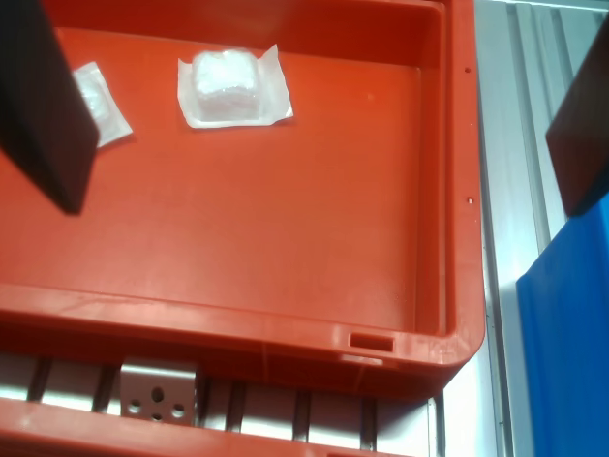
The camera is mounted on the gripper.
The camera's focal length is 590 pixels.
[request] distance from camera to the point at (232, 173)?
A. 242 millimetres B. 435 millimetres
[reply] B. 435 millimetres
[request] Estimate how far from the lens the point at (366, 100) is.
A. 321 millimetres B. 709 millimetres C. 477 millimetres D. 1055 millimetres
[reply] C. 477 millimetres
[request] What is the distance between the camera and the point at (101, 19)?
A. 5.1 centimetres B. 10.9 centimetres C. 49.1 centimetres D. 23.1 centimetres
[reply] C. 49.1 centimetres
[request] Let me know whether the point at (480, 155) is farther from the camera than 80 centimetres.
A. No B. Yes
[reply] A. No
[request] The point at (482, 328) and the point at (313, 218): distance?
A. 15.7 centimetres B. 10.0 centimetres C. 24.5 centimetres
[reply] A. 15.7 centimetres
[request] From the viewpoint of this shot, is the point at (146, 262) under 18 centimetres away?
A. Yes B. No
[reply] B. No
